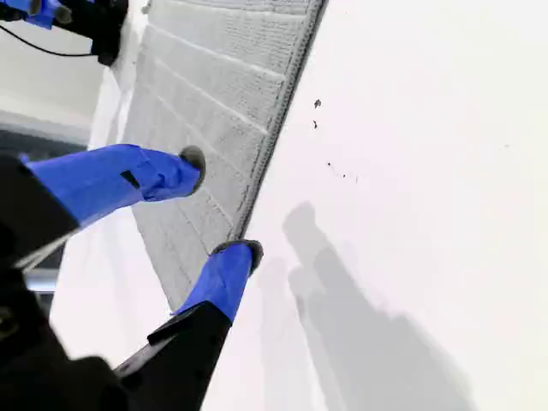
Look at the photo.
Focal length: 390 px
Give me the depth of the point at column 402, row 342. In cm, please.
11.1
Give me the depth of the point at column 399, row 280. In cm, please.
11.4
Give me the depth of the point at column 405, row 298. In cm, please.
11.1
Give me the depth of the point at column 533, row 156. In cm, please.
9.0
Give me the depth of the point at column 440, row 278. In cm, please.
10.4
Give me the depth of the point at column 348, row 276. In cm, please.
13.0
